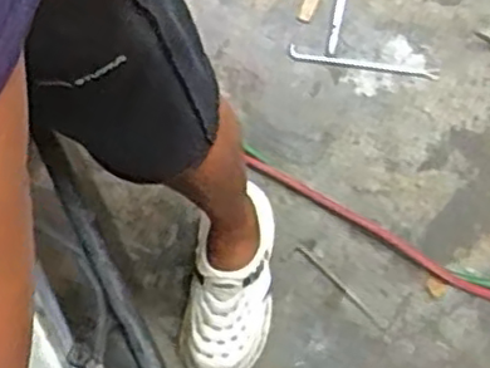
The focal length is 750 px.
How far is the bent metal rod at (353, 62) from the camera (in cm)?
127.6
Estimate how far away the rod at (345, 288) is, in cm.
119.3
